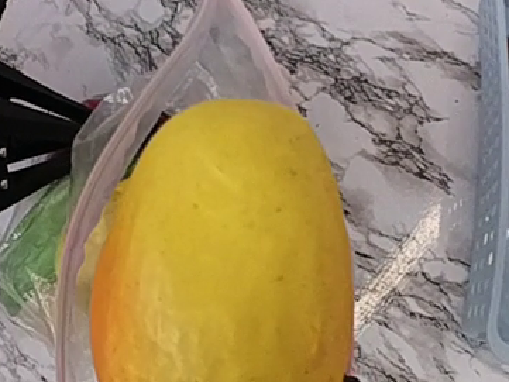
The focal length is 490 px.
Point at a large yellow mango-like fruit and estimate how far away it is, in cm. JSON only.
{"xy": [223, 306], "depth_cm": 7.3}
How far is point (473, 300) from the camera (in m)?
0.262
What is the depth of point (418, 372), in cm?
28.2
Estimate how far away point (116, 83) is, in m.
0.412
